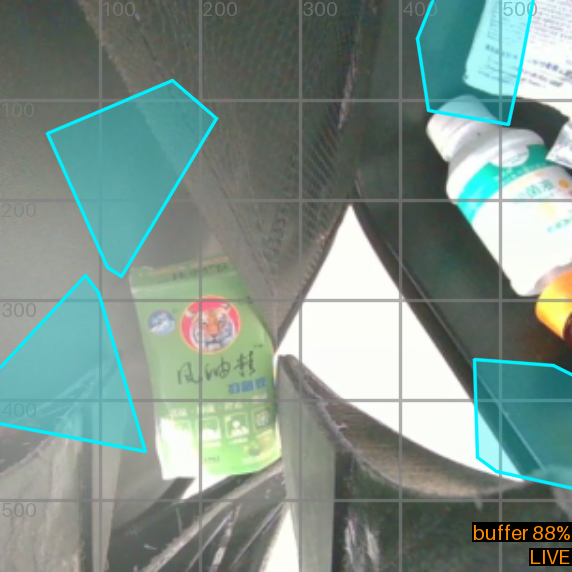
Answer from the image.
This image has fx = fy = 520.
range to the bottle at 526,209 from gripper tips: 0.163 metres.
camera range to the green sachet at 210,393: 0.134 metres.
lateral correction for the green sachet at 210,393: Right 0.003 metres.
